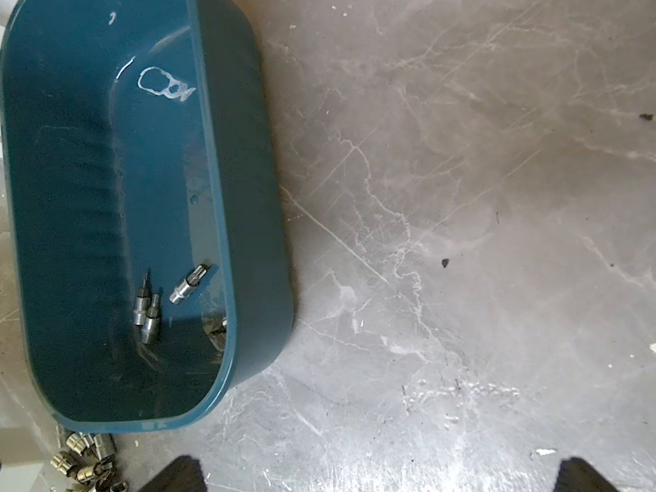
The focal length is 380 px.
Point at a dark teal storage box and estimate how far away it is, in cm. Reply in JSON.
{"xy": [138, 137], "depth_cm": 28.2}
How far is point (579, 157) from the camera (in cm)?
17.9
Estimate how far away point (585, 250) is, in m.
0.178
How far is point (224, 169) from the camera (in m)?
0.177
